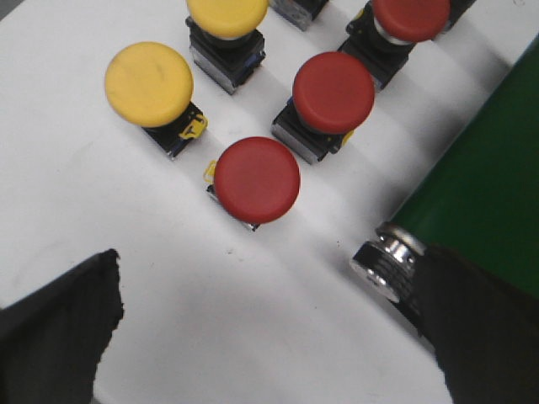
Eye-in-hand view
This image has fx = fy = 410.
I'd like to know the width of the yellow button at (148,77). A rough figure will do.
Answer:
4 cm
